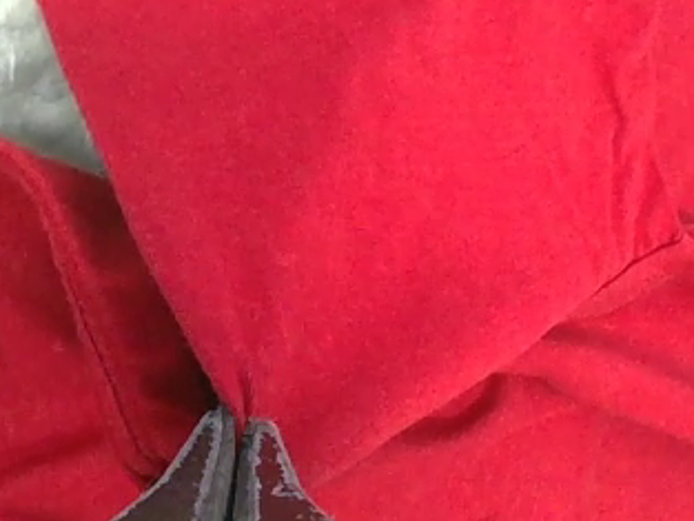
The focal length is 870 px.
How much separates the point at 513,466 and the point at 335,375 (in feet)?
0.358

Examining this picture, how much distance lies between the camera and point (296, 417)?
20.4cm

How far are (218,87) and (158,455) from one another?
0.088 m

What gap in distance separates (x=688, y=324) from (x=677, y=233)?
1.57 inches

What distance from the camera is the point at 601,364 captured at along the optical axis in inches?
11.65

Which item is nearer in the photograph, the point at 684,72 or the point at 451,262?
the point at 451,262

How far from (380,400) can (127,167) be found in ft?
0.275

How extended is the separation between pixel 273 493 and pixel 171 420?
96 mm

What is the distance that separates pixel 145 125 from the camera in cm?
19.8

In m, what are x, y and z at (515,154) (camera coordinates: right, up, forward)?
(0.048, 0.030, 0.258)

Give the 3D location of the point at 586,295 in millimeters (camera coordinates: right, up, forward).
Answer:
(73, -11, 274)

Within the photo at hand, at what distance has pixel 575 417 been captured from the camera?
0.306m

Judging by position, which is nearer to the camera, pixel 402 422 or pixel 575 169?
pixel 402 422

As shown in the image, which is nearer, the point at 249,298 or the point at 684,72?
the point at 249,298

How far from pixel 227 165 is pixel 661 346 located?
188mm

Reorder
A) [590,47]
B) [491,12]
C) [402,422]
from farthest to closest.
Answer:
[590,47] > [491,12] > [402,422]

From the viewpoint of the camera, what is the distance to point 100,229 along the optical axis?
193mm

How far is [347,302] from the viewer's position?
21.6cm

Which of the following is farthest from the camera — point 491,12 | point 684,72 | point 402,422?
point 684,72

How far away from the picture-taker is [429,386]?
0.227 m

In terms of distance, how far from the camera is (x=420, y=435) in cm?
26.9

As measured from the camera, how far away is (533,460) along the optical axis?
0.299 metres

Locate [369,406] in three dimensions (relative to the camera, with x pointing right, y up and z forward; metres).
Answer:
(0.005, -0.037, 0.216)
